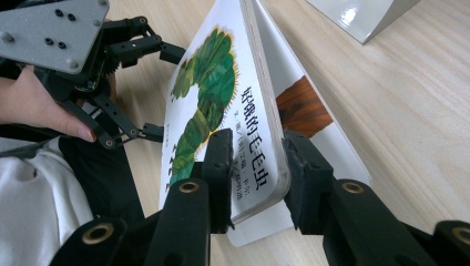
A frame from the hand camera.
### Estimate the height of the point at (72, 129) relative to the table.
0.077m

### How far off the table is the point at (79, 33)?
0.117m

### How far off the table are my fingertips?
0.098m

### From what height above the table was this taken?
0.201m

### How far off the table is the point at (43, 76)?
0.108m

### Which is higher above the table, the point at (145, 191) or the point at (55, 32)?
the point at (55, 32)

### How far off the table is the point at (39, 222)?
0.026m

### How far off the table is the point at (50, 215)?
0.017m

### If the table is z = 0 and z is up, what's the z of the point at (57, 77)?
0.102m

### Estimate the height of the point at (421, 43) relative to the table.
0.000m

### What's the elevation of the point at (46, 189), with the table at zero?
0.016m

